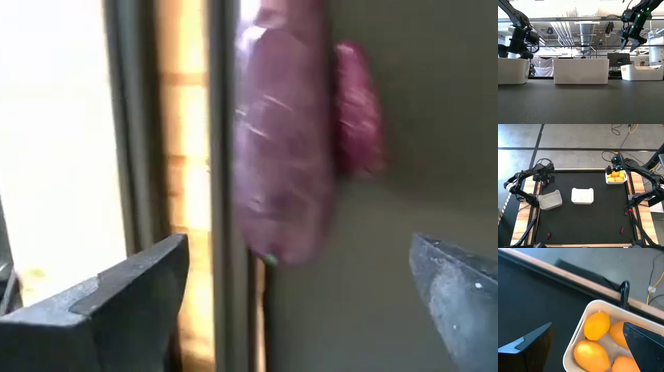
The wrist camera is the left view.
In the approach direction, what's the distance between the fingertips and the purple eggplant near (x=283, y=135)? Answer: approx. 3.6 centimetres
